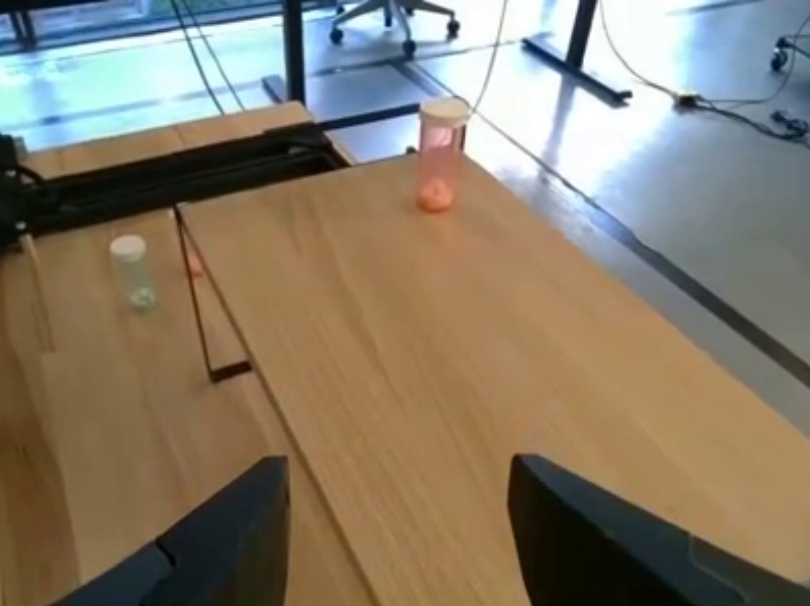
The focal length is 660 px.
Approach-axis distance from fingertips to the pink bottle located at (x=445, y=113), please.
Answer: 291 millimeters
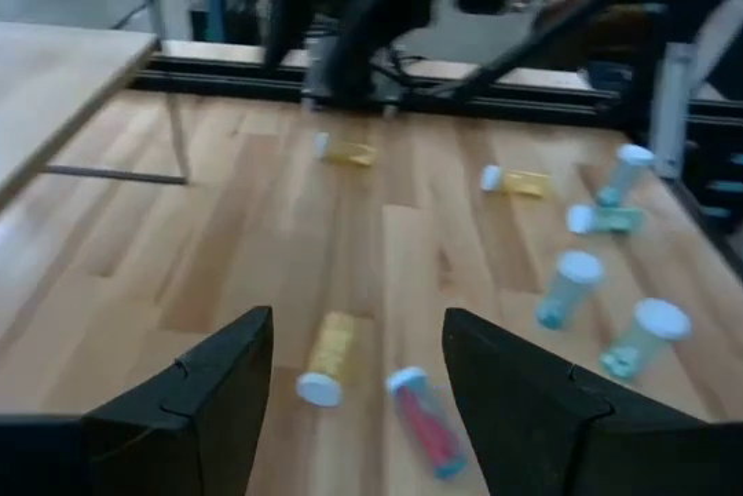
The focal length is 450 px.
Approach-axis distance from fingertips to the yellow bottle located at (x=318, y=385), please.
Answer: 138 millimeters
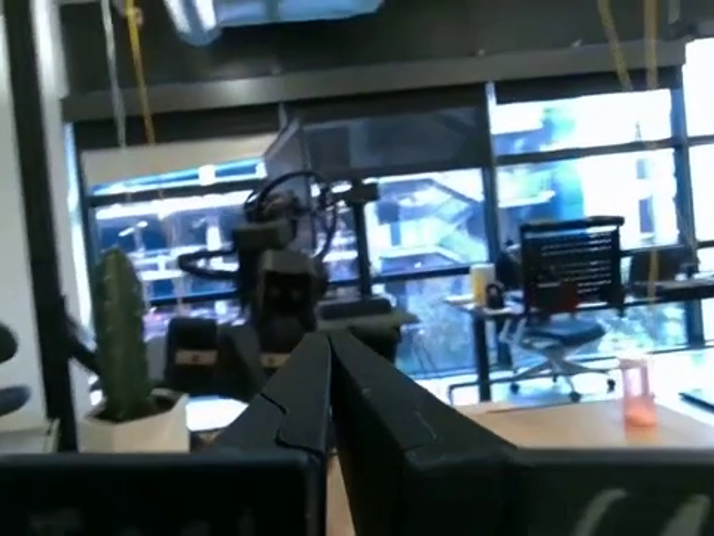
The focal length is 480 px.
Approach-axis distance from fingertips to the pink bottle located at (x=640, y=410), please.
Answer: 258 millimeters
